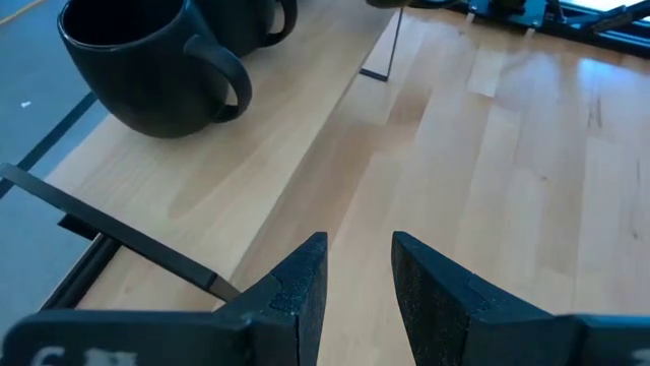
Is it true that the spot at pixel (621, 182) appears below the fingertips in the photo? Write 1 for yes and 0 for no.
0

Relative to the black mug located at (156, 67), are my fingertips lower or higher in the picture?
lower

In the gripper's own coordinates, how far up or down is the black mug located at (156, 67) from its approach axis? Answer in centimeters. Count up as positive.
5.5

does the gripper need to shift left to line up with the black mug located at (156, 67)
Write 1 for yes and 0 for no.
1

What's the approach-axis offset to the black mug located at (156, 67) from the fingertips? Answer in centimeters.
13.1

